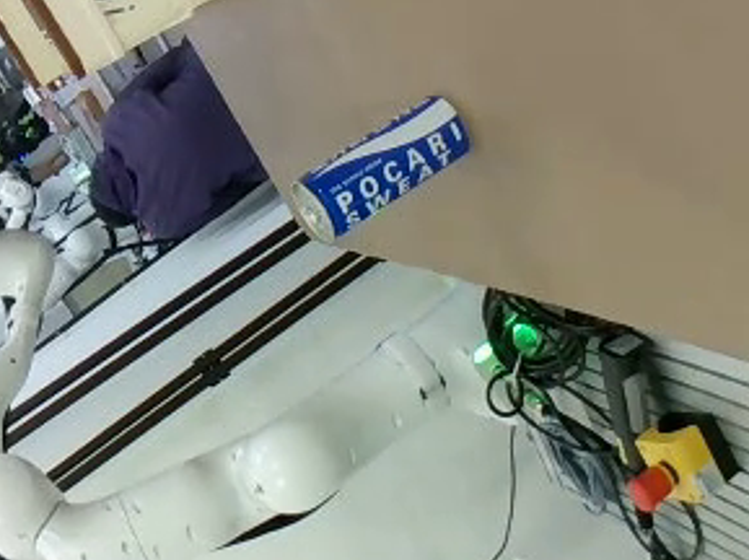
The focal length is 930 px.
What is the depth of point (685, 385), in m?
0.87
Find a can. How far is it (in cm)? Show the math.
Position in the image: (418, 143)
Edge pixels: (363, 141), (397, 196)
Size in pixels = √((397 - 363)² + (196 - 141)²) = 65 px
True size ≈ 4.7 cm
Distance from the camera = focal length × true size / size in pixels = 930 × 4.7 / 65 = 67.2 cm
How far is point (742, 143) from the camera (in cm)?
42.0
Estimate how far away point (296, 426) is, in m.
1.07
